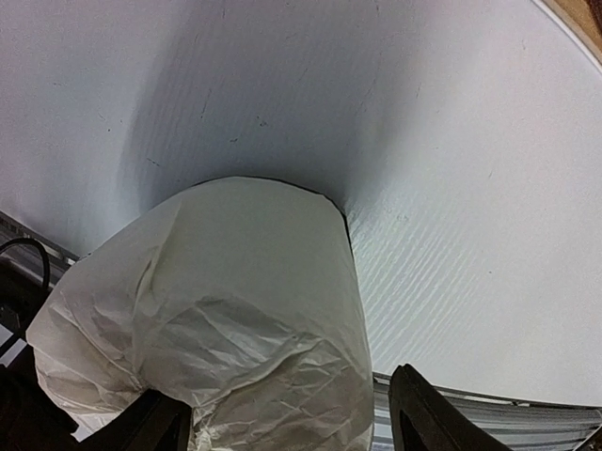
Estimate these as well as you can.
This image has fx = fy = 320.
Please estimate how far the white paper towel roll @ (235, 310) lies from the point at (96, 105).
150 mm

Guess how far the point at (56, 275) is from the lens.
187 mm

What depth does the camera see the white paper towel roll @ (235, 310) at?
78 mm

how far away is the point at (548, 307) from the camera in this shot
189 mm

What's the camera's distance to the point at (326, 90)?
145 mm

Which of the two, the point at (208, 35) or the point at (324, 292), is further from the camera?
The point at (208, 35)

